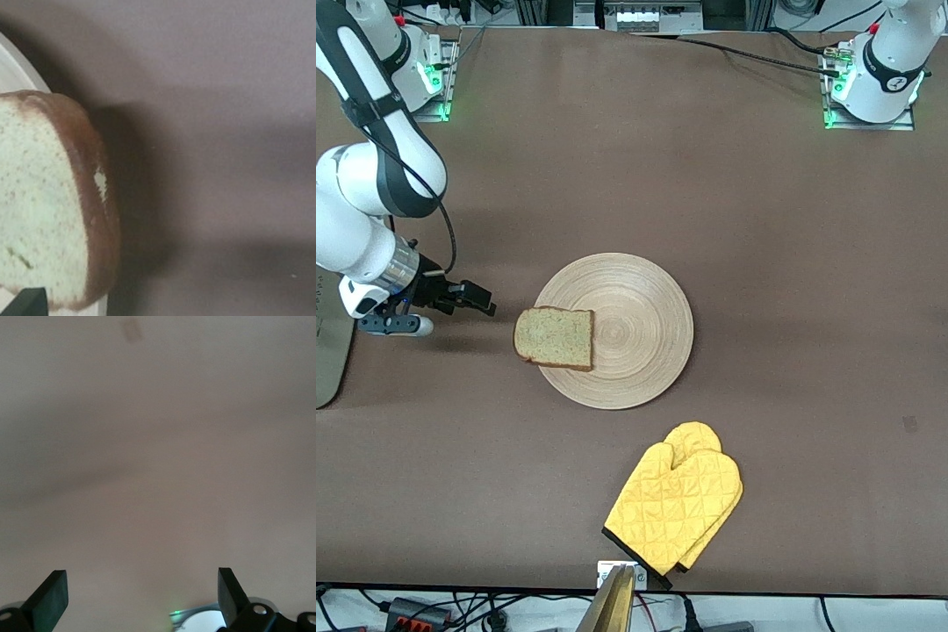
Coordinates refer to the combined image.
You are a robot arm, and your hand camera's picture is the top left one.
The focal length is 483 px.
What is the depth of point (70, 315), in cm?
27.8
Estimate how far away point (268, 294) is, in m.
0.25
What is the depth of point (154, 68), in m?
0.26
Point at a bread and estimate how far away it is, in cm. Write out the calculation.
Pixel: (30, 202)
Opposite edges: (9, 93), (62, 307)
Apparent size = √((62 - 9)² + (307 - 93)²) = 220 px
Actual size ≈ 10.6 cm
Distance from the camera = focal length × actual size / apparent size = 483 × 10.6 / 220 = 23.3 cm
